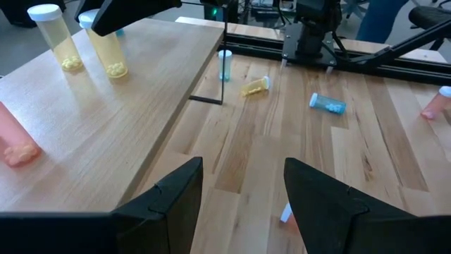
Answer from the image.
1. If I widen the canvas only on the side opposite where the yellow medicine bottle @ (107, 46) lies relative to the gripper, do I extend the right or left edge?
right
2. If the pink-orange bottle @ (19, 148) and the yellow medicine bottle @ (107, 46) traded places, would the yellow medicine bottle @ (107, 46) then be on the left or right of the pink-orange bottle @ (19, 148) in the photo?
left
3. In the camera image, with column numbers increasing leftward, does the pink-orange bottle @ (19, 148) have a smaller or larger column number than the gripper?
larger
